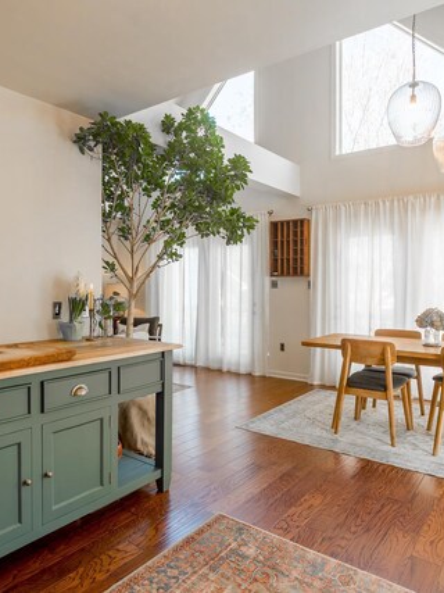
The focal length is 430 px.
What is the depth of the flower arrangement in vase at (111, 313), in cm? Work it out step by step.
Edges: (114, 291), (114, 335)
Real span ≈ 29.8 cm
Apparent span = 335 - 291 = 44 px
Depth = focal length · real span / apparent span = 430 · 29.8 / 44 = 291.2 cm
